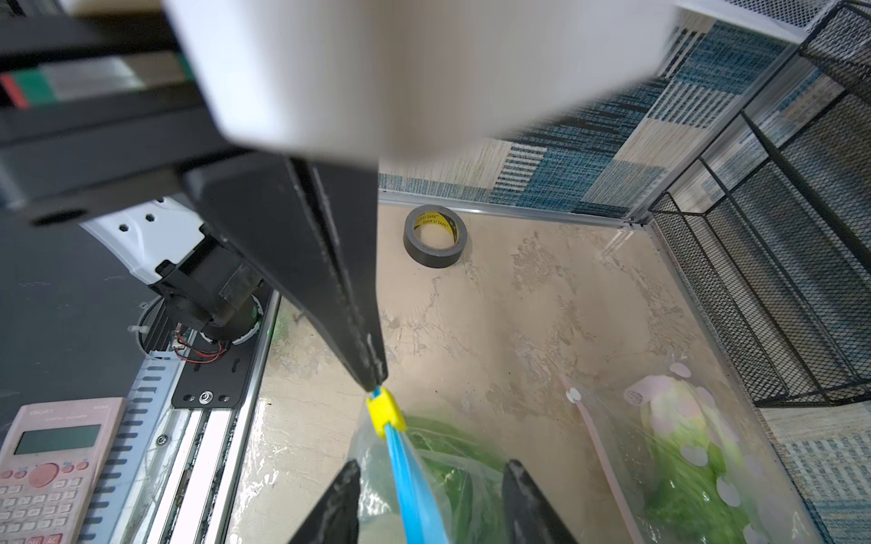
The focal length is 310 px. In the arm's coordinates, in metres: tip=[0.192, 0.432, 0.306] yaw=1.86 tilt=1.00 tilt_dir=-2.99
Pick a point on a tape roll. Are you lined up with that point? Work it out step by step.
Tape roll: pixel (434, 236)
Going straight down, the gripper lands at: (377, 452)
Offset right in the picture ≈ 0.064 m
Offset up in the picture ≈ 0.286 m
Picture right, in the arm's axes = (cos(yaw), sin(yaw)) = (cos(1.86), sin(1.86)) = (-0.285, 0.958)
Picture up, in the arm's axes = (-sin(yaw), cos(yaw)) = (-0.958, -0.285)
Move = offset right * picture right + offset up * picture up = 0.064 * (-0.285, 0.958) + 0.286 * (-0.958, -0.285) = (-0.292, -0.020) m
Target = tip + move = (0.192, 0.432) + (-0.292, -0.020) = (-0.100, 0.412) m
Distance to move = sqrt((-0.292)^2 + (-0.020)^2) = 0.293 m
Lined up (within 0.02 m)? 0.293 >= 0.02, so no
